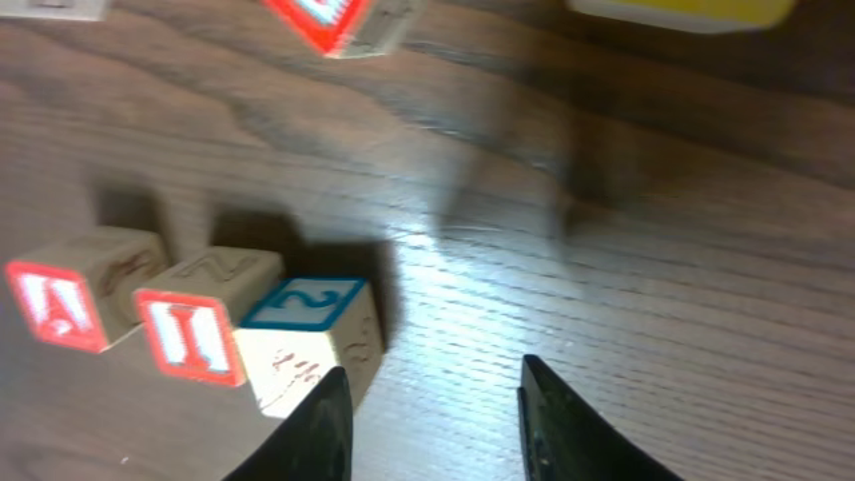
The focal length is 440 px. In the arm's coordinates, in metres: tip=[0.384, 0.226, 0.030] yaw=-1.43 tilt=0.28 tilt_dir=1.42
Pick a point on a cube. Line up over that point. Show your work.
Cube: pixel (307, 333)
Going straight down, the gripper lands at: (457, 311)
Offset right in the picture ≈ -0.033 m
Offset up in the picture ≈ 0.005 m (as if seen from straight overhead; perspective puts the point's pixel below the landing spot)
Picture right, in the arm's axes = (cos(yaw), sin(yaw)) = (cos(-1.43), sin(-1.43)) = (0.140, -0.990)
Picture up, in the arm's axes = (-sin(yaw), cos(yaw)) = (0.990, 0.140)
Move = offset right * picture right + offset up * picture up = -0.033 * (0.140, -0.990) + 0.005 * (0.990, 0.140) = (0.000, 0.033) m
Goal = tip + move = (0.384, 0.226) + (0.000, 0.033) = (0.384, 0.259) m
Distance to move = sqrt(0.000^2 + 0.033^2) = 0.033 m
Lined up before moving (within 0.02 m)? 0.033 >= 0.02, so no
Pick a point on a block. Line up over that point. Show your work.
Block: pixel (75, 278)
Going straight down, the gripper lands at: (457, 311)
Offset right in the picture ≈ -0.109 m
Offset up in the picture ≈ 0.010 m
Picture right, in the arm's axes = (cos(yaw), sin(yaw)) = (cos(-1.43), sin(-1.43)) = (0.140, -0.990)
Picture up, in the arm's axes = (-sin(yaw), cos(yaw)) = (0.990, 0.140)
Move = offset right * picture right + offset up * picture up = -0.109 * (0.140, -0.990) + 0.010 * (0.990, 0.140) = (-0.005, 0.109) m
Goal = tip + move = (0.384, 0.226) + (-0.005, 0.109) = (0.379, 0.335) m
Distance to move = sqrt((-0.005)^2 + 0.109^2) = 0.109 m
Lined up before moving (within 0.02 m)? 0.109 >= 0.02, so no
